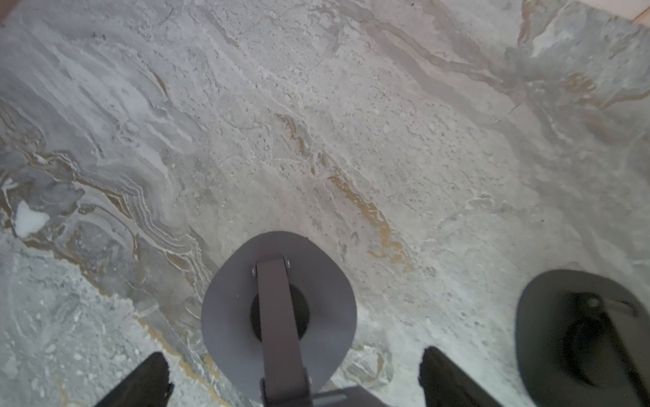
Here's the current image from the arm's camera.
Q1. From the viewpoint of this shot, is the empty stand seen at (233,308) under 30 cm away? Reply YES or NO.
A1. YES.

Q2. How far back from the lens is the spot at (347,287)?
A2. Looks like 15.8 cm.

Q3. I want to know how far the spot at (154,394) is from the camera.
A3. It's 7.7 cm away.

